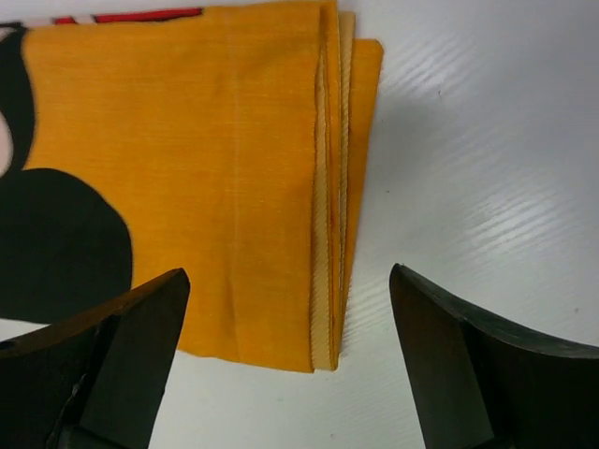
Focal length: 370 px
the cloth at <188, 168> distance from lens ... 216 mm
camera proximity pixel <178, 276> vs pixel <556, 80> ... pixel <178, 276>
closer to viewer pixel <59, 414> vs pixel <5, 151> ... pixel <59, 414>
